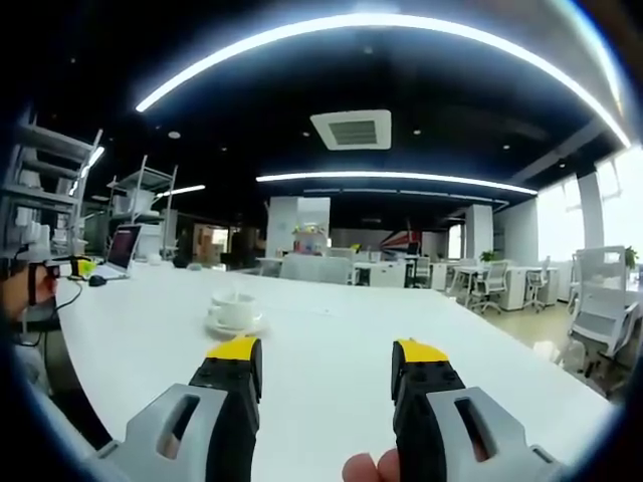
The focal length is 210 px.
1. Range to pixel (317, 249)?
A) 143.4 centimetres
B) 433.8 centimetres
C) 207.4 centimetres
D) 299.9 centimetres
B) 433.8 centimetres
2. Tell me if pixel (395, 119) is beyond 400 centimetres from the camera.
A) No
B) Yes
A) No
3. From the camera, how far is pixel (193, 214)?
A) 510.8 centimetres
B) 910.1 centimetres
A) 510.8 centimetres
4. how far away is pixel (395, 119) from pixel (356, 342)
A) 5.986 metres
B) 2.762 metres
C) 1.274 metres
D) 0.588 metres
B) 2.762 metres
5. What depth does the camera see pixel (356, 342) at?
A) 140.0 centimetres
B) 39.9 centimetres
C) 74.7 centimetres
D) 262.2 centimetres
B) 39.9 centimetres
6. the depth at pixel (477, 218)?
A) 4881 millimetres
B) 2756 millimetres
A) 4881 millimetres
